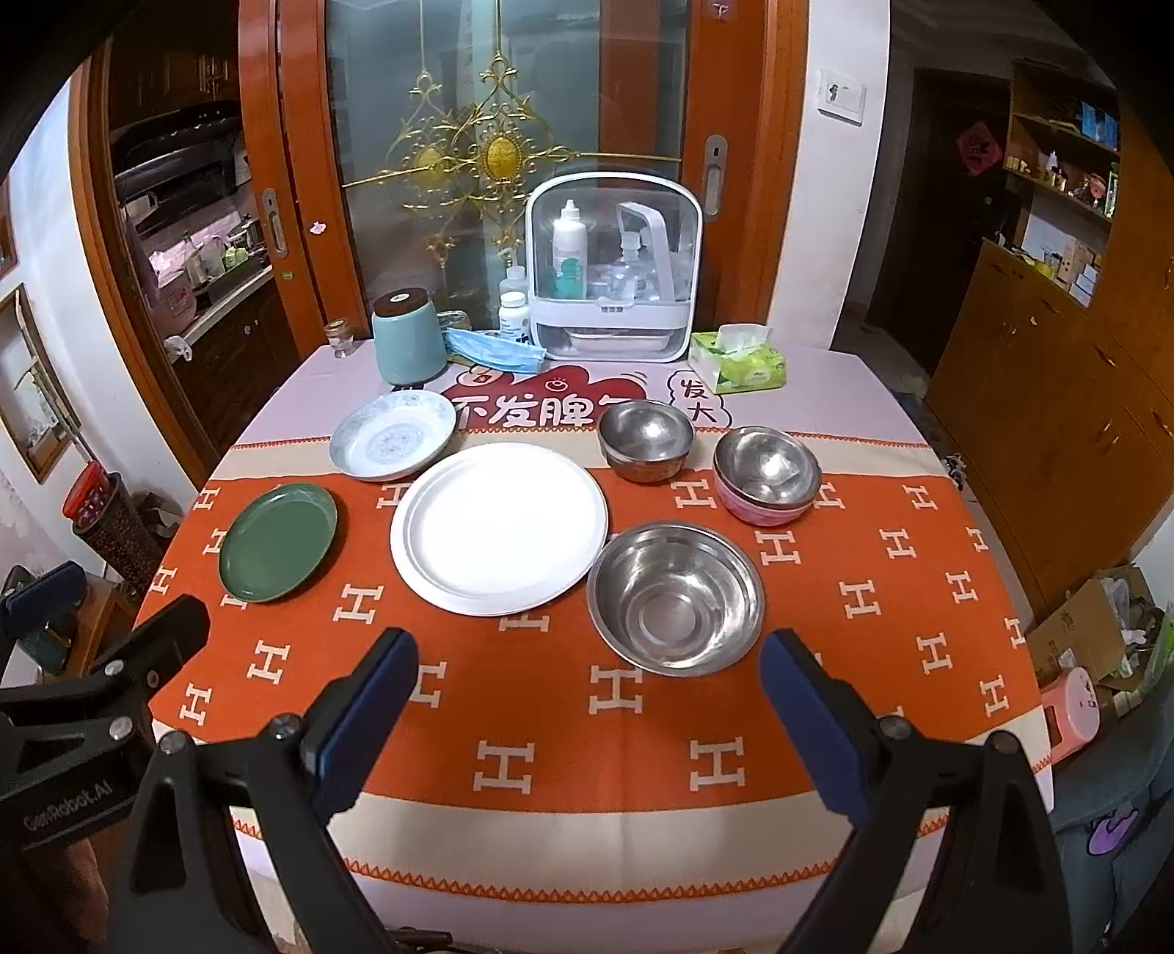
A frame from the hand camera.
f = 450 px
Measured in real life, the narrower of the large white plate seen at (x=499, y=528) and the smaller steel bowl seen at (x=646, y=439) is the smaller steel bowl.
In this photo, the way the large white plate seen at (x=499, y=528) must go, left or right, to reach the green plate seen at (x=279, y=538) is left.
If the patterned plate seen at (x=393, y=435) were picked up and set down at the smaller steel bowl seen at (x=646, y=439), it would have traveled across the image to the right.
